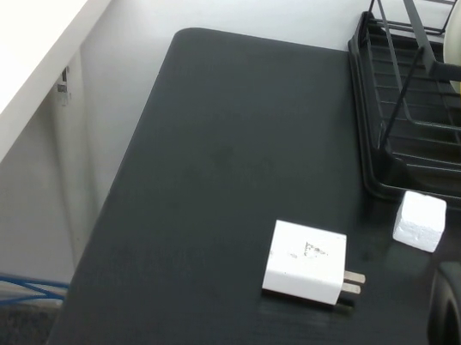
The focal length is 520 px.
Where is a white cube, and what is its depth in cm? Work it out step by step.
Position in the image: (418, 229)
Edges: (413, 246), (428, 196)
Size in pixels = √((428 - 413)² + (246 - 196)²) = 52 px
Real size ≈ 4.5 cm
Depth = focal length · real size / size in pixels = 520 · 4.5 / 52 = 45.0 cm
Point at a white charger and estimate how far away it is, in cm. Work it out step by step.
Position in the image: (306, 263)
Edges: (309, 298), (325, 231)
Size in pixels = √((325 - 309)² + (298 - 231)²) = 69 px
Real size ≈ 5.0 cm
Depth = focal length · real size / size in pixels = 520 · 5.0 / 69 = 37.7 cm
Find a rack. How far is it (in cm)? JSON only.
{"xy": [421, 146], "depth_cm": 52.0}
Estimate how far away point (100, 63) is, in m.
0.744
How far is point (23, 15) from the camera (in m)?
0.517
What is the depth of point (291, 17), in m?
0.698
